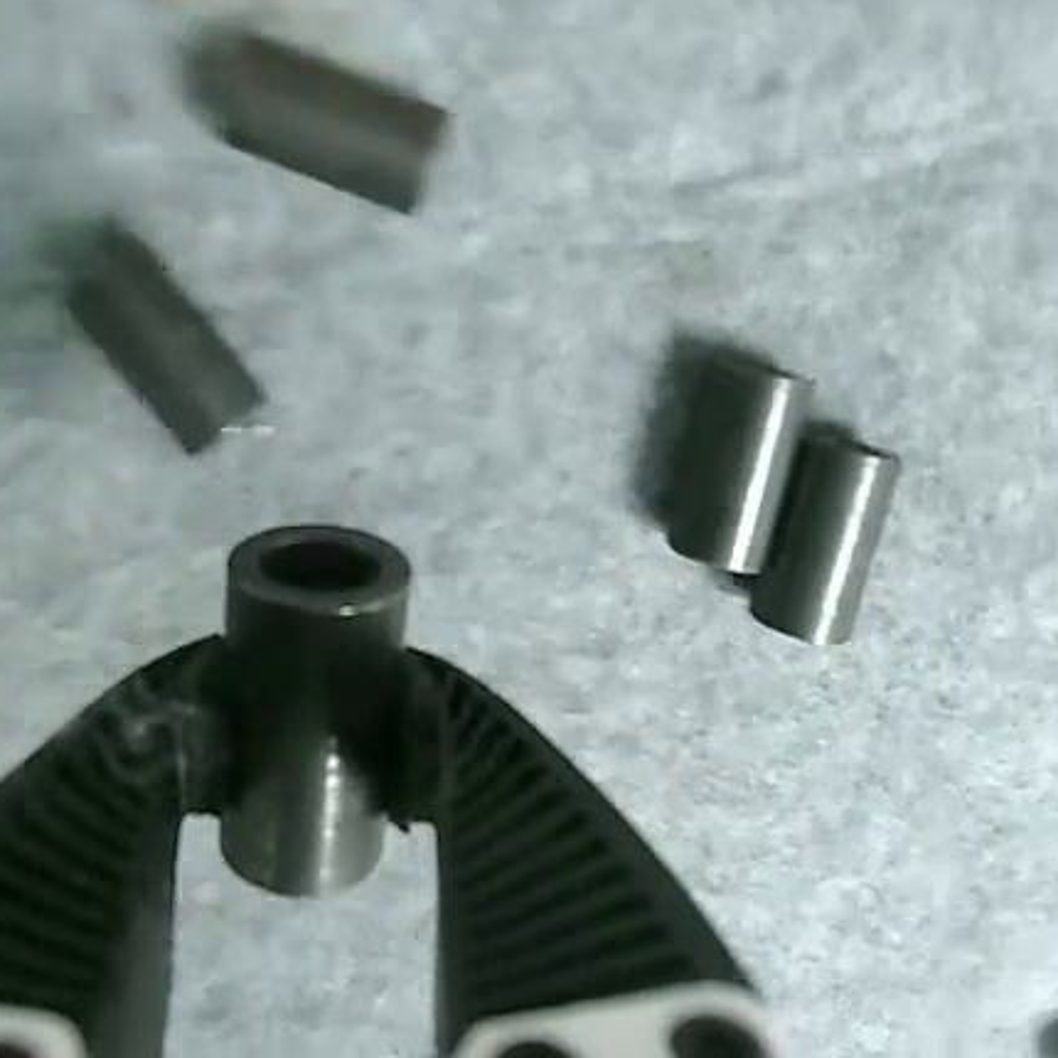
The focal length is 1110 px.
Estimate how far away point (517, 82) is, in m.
0.183
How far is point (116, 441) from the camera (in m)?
0.200
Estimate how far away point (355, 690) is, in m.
0.113
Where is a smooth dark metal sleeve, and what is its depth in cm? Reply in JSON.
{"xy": [281, 104], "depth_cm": 17.0}
